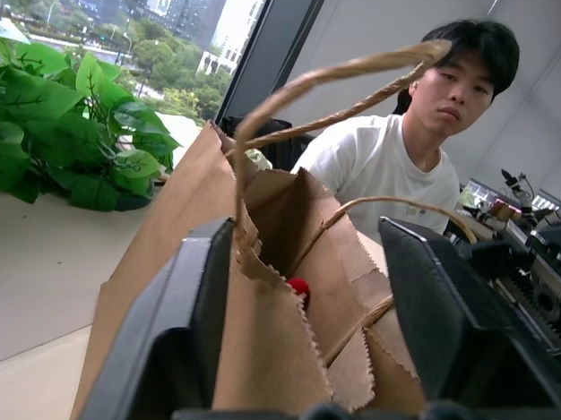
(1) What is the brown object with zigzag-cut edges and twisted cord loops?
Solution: It is a paper bag with handles.
(2) How far is the spot at <144, 227> from the white shirt at <387, 165>?
Solution: Roughly 0.729 m
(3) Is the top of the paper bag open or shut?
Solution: Open
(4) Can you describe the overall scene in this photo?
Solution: A brown paper bag with twisted handles sits between the dark fingers of a gripper, with a small red item partly visible inside it. A dark-haired person is behind it, and green leaves lie on a pale surface to the left. A window shows trees and buildings outside, and some equipment is on the right.
